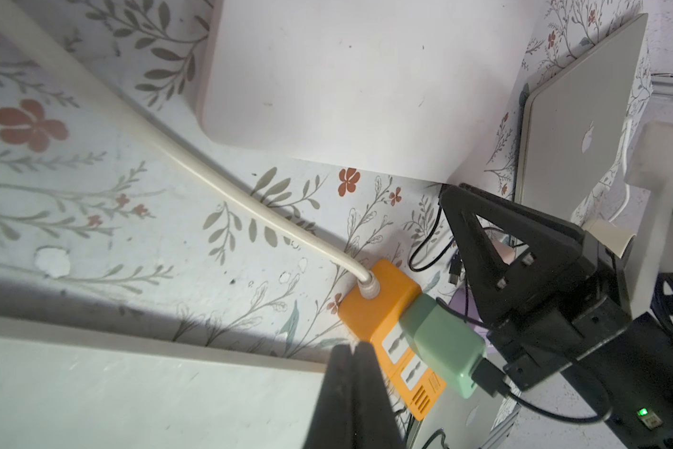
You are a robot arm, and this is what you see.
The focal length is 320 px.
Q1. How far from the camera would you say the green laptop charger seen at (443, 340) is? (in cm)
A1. The camera is 17.3 centimeters from the green laptop charger seen at (443, 340).

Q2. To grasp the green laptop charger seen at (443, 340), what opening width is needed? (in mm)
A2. Around 31 millimeters, I'd say.

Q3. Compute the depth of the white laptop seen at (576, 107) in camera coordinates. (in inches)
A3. It's 12.8 inches away.

